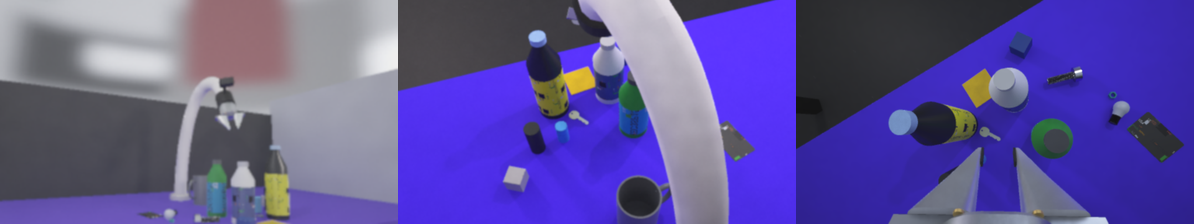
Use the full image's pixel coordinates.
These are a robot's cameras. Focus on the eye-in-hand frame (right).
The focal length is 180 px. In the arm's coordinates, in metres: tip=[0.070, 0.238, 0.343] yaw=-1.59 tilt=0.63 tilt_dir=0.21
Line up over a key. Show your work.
Key: pixel (987, 132)
Where the gripper would land, going straight down: (1019, 135)
Error right in the picture ≈ -0.069 m
Error up in the picture ≈ 0.006 m
Picture right, in the arm's axes = (cos(yaw), sin(yaw)) = (cos(-1.59), sin(-1.59)) = (-0.019, -1.000)
Picture up, in the arm's axes = (-sin(yaw), cos(yaw)) = (1.000, -0.019)
Move = error right · picture right + error up · picture up = -0.069 · (-0.019, -1.000) + 0.006 · (1.000, -0.019) = (0.007, 0.069) m
New position = tip + move = (0.070, 0.238) + (0.007, 0.069) = (0.077, 0.307) m
Length of the move = √(0.007² + 0.069²) = 0.069 m
Already lined up (within 0.02 m)? 0.069 ≥ 0.02, so no
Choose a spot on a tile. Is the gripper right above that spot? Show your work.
Tile: pixel (978, 88)
Where the gripper would land, going straight down: (1019, 135)
Error right in the picture ≈ -0.092 m
Error up in the picture ≈ 0.109 m
Picture right, in the arm's axes = (cos(yaw), sin(yaw)) = (cos(-1.59), sin(-1.59)) = (-0.019, -1.000)
Picture up, in the arm's axes = (-sin(yaw), cos(yaw)) = (1.000, -0.019)
Move = error right · picture right + error up · picture up = -0.092 · (-0.019, -1.000) + 0.109 · (1.000, -0.019) = (0.111, 0.090) m
New position = tip + move = (0.070, 0.238) + (0.111, 0.090) = (0.181, 0.328) m
Length of the move = √(0.111² + 0.090²) = 0.143 m
Lined up (within 0.02 m)? 0.143 ≥ 0.02, so no
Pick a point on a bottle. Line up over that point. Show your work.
Bottle: pixel (1051, 138)
Where the gripper would land, going straight down: (1019, 135)
Error right in the picture ≈ 0.051 m
Error up in the picture ≈ 0.004 m
Picture right, in the arm's axes = (cos(yaw), sin(yaw)) = (cos(-1.59), sin(-1.59)) = (-0.019, -1.000)
Picture up, in the arm's axes = (-sin(yaw), cos(yaw)) = (1.000, -0.019)
Move = error right · picture right + error up · picture up = 0.051 · (-0.019, -1.000) + 0.004 · (1.000, -0.019) = (0.003, -0.051) m
New position = tip + move = (0.070, 0.238) + (0.003, -0.051) = (0.073, 0.187) m
Length of the move = √(0.003² + (-0.051)²) = 0.051 m
Already lined up (within 0.02 m)? 0.051 ≥ 0.02, so no
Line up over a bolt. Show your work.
Bolt: pixel (1067, 77)
Where the gripper would land, going straight down: (1019, 135)
Error right in the picture ≈ 0.101 m
Error up in the picture ≈ 0.121 m
Picture right, in the arm's axes = (cos(yaw), sin(yaw)) = (cos(-1.59), sin(-1.59)) = (-0.019, -1.000)
Picture up, in the arm's axes = (-sin(yaw), cos(yaw)) = (1.000, -0.019)
Move = error right · picture right + error up · picture up = 0.101 · (-0.019, -1.000) + 0.121 · (1.000, -0.019) = (0.119, -0.103) m
New position = tip + move = (0.070, 0.238) + (0.119, -0.103) = (0.189, 0.135) m
Length of the move = √(0.119² + (-0.103)²) = 0.157 m
Already lined up (within 0.02 m)? 0.157 ≥ 0.02, so no
